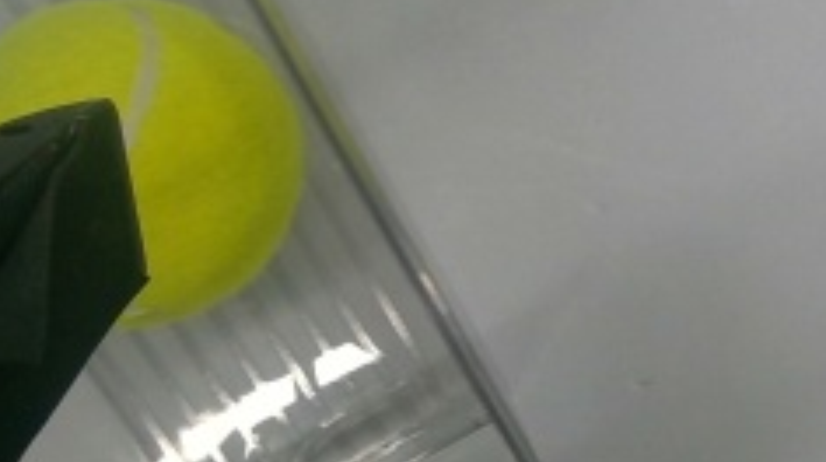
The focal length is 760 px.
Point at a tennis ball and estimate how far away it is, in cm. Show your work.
Position in the image: (131, 50)
Edge pixels: (17, 21), (265, 263)
Size in pixels = √((265 − 17)² + (263 − 21)²) = 347 px
True size ≈ 6.4 cm
Depth = focal length × true size / size in pixels = 760 × 6.4 / 347 = 14.0 cm
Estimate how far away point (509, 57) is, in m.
0.202
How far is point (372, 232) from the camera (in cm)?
20.5
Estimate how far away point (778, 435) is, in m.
0.236
